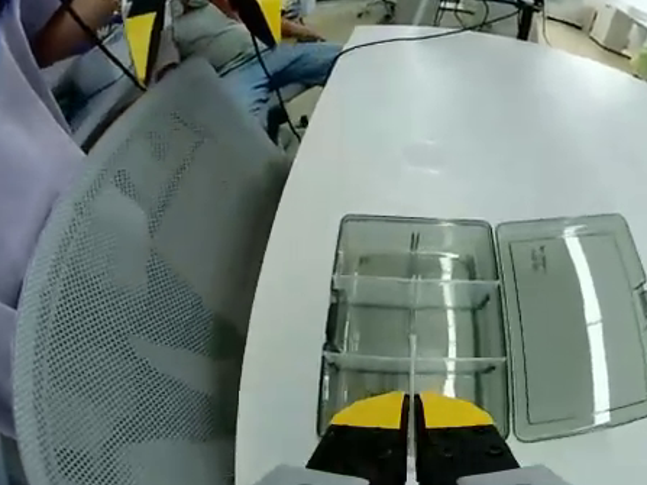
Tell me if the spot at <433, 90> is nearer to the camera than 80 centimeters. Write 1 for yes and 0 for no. 1
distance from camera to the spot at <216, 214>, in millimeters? Estimated at 299 millimeters.
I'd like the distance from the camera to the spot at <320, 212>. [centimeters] 30.2 centimeters.
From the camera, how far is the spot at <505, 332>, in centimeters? 16.2 centimeters from the camera.
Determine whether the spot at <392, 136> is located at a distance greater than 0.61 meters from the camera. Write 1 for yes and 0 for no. 0
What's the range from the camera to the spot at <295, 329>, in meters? Maybe 0.242 meters.
